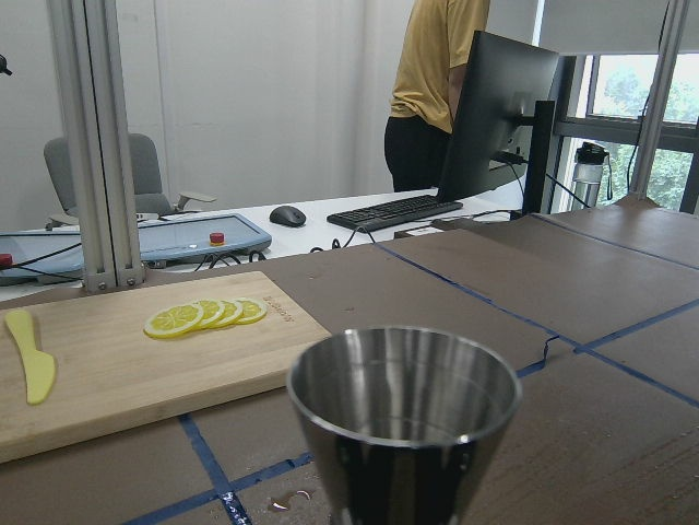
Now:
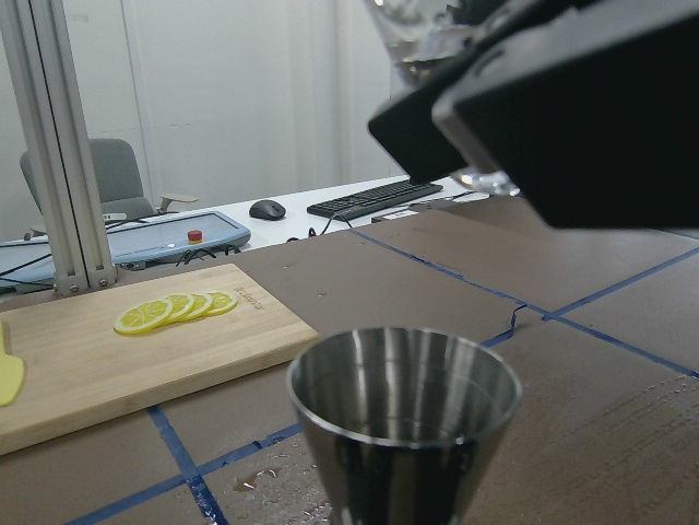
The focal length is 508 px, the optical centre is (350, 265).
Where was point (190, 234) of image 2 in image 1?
[212, 236]
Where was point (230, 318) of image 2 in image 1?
[260, 328]
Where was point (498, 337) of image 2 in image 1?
[530, 367]
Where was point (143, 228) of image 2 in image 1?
[165, 226]
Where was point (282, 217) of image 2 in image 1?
[302, 224]
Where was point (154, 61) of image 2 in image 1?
[182, 60]
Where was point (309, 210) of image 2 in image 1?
[329, 219]
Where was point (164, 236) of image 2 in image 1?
[186, 236]
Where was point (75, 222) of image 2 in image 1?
[109, 220]
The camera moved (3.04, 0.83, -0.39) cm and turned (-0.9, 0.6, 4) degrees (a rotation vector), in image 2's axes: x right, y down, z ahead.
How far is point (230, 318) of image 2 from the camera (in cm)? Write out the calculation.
In image 1: (260, 328)
Lens distortion: small
With the camera's turn undone = (260, 328) rotated by (0.9, -0.6, -4) degrees = (259, 326)
Disparity in x = 259 - 230 = 29 px
Pixels from centre = 259 - 350 = -91 px
Depth = (focal length * move right - pixels from centre * move ahead) / disparity = (508 * 3.04 - (-91) * (-0.39)) / 29 = (1544.32 - 35.49) / 29 = 1508.83 / 29 = 52.0 cm
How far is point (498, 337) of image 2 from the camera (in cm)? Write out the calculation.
In image 1: (530, 367)
Lens distortion: small
With the camera's turn undone = (530, 367) rotated by (0.9, -0.6, -4) degrees = (530, 346)
Disparity in x = 530 - 498 = 32 px
Pixels from centre = 530 - 350 = 180 px
Depth = (focal length * move right - pixels from centre * move ahead) / disparity = (508 * 3.04 - 180 * (-0.39)) / 32 = (1544.32 - (-70.2)) / 32 = 1614.52 / 32 = 50.5 cm
